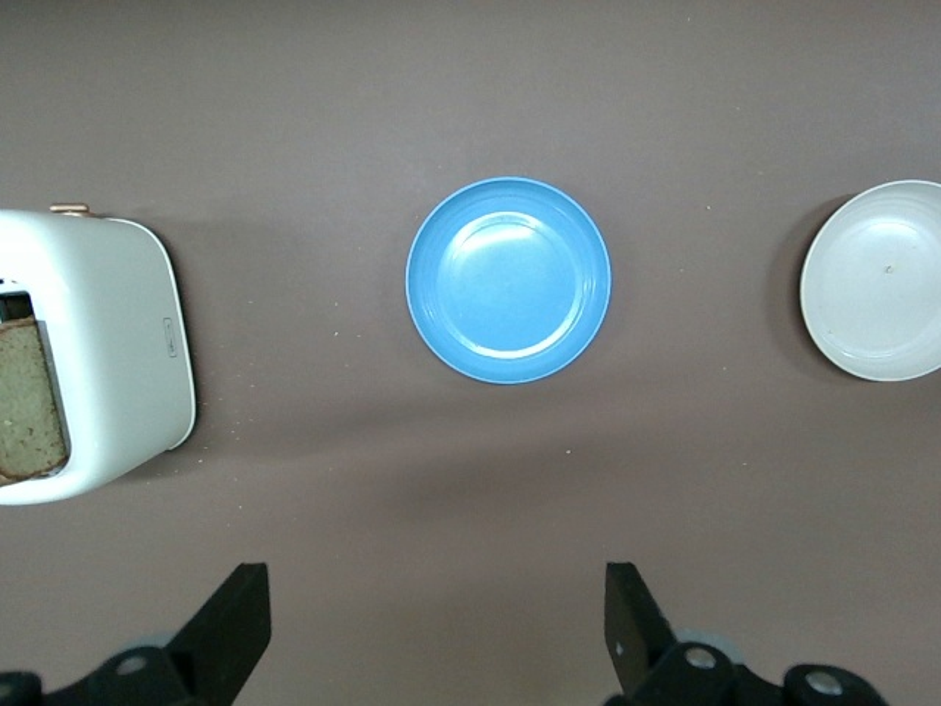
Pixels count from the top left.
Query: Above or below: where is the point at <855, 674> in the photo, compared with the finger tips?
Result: Below.
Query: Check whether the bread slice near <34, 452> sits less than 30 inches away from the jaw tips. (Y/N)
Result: Y.
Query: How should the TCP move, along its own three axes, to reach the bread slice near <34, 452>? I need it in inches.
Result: Left by 11.9 inches, down by 1.0 inches, forward by 9.2 inches.
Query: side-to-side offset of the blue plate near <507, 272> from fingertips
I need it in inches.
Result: Right by 1.6 inches.
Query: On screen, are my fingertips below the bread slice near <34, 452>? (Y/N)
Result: Y.
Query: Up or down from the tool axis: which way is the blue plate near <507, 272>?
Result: Up.
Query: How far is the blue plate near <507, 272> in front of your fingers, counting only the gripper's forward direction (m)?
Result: 0.413 meters.
